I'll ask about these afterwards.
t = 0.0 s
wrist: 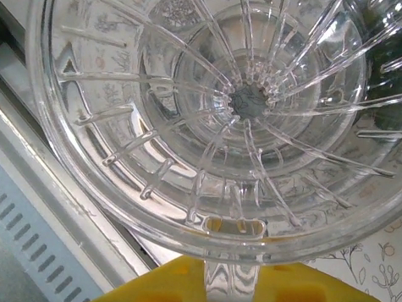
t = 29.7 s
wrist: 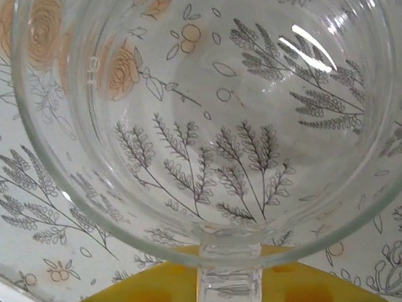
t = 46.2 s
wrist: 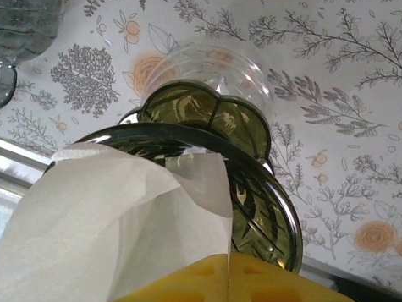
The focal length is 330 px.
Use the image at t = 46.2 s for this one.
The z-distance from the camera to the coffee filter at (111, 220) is 10.5 centimeters.
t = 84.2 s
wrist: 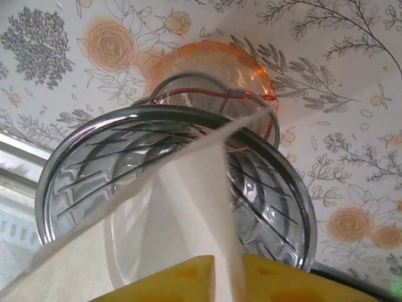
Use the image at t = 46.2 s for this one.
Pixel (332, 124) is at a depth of 27.5 centimeters.
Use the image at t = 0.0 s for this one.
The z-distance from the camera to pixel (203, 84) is 14.2 centimeters.
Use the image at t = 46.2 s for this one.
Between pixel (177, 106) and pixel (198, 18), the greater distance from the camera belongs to pixel (198, 18).
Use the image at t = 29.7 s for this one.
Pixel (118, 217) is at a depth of 15.8 centimeters.
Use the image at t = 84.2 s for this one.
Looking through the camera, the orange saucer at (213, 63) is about 25.1 centimeters away.
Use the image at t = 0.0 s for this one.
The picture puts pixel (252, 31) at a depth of 13.9 centimeters.
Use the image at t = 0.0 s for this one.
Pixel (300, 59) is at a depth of 13.5 centimeters.
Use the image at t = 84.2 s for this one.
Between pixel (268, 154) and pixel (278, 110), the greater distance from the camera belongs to pixel (278, 110).
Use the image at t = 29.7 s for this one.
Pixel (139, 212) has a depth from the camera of 15.8 centimeters.
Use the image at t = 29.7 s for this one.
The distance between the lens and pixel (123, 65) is 15.6 centimeters.
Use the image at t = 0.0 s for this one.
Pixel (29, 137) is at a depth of 28.0 centimeters.
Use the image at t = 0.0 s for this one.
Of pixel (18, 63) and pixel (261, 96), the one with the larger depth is pixel (18, 63).
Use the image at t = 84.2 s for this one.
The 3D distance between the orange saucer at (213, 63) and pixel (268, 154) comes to 16.0 centimeters.
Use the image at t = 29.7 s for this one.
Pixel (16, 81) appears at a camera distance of 16.2 centimeters.
